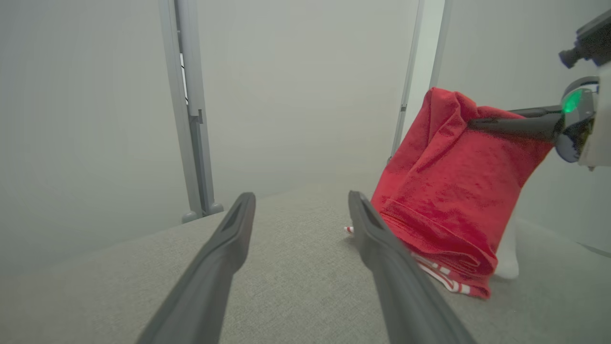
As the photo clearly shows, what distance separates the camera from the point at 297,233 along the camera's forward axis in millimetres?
314

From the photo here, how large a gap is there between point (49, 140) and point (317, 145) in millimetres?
686

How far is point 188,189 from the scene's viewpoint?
60.3cm

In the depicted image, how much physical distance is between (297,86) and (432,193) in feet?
1.901

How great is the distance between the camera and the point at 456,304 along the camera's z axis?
0.220m

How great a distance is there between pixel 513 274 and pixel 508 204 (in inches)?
3.65

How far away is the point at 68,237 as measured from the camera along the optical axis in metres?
0.454

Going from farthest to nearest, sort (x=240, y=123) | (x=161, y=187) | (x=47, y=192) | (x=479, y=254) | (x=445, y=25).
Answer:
(x=445, y=25) > (x=240, y=123) > (x=161, y=187) > (x=47, y=192) > (x=479, y=254)

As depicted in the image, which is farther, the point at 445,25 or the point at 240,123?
the point at 445,25

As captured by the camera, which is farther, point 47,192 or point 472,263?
point 47,192

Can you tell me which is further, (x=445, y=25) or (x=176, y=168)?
(x=445, y=25)

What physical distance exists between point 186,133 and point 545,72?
3.361 feet

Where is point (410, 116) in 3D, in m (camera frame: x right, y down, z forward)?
(0.514, -0.322, 1.132)

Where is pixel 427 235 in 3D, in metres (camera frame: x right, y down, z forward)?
(0.133, 0.058, 0.251)

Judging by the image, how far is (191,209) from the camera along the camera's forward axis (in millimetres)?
625

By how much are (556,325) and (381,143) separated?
0.985 m

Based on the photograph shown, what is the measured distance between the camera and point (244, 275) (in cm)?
23.8

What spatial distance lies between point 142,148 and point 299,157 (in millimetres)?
463

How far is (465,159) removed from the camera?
256 millimetres

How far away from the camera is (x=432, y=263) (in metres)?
0.252

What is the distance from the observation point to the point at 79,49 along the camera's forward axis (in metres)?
0.391

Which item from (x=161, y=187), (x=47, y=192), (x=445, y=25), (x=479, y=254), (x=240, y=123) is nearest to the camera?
(x=479, y=254)

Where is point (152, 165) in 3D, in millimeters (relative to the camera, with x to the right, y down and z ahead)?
(-348, -39, 526)
